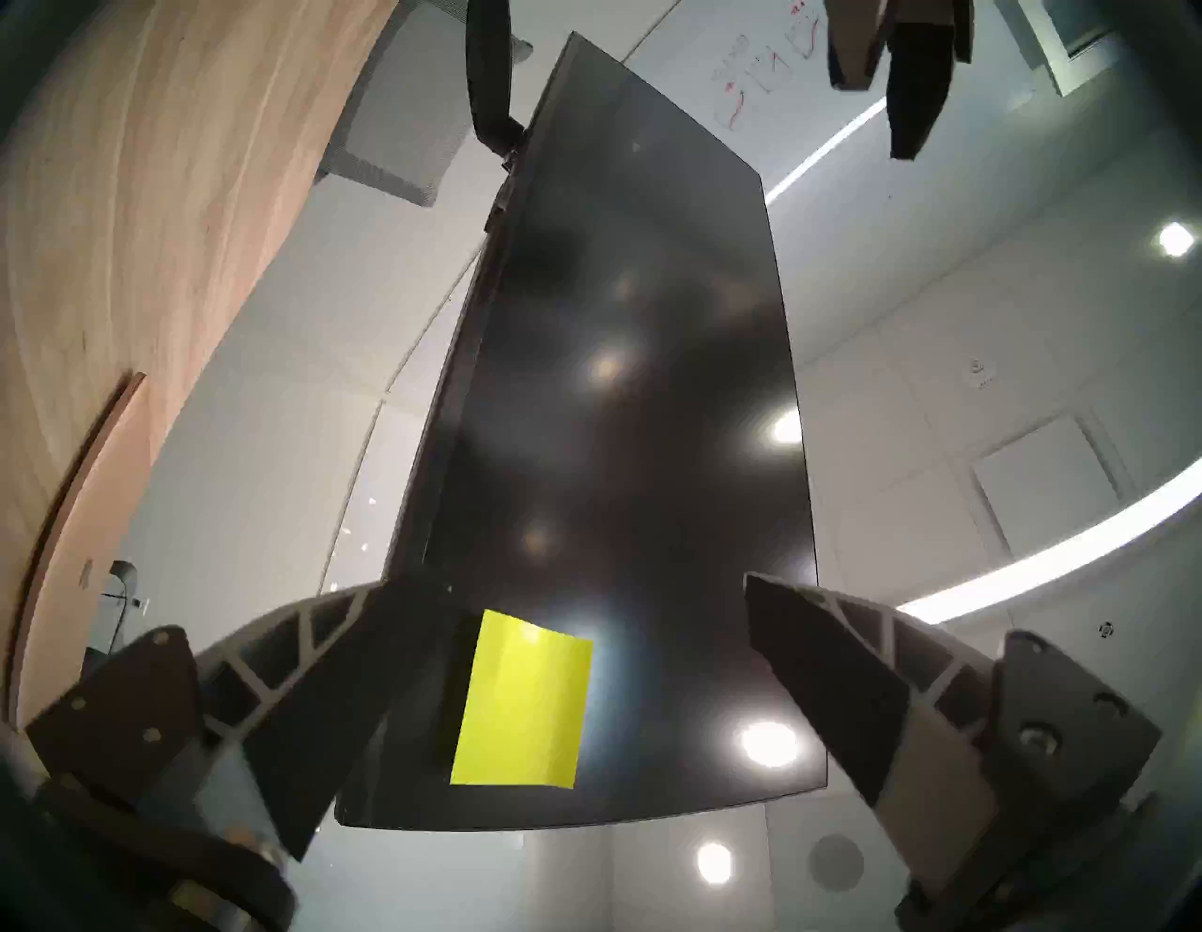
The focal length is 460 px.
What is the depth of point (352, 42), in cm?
40.1
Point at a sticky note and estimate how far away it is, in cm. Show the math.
Position in the image: (522, 702)
Edges: (511, 785), (541, 627)
Size in pixels = √((541 - 511)² + (785 - 627)²) = 161 px
True size ≈ 7.6 cm
Depth = focal length × true size / size in pixels = 460 × 7.6 / 161 = 21.7 cm
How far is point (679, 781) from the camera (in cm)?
25.5
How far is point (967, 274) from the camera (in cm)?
200.6
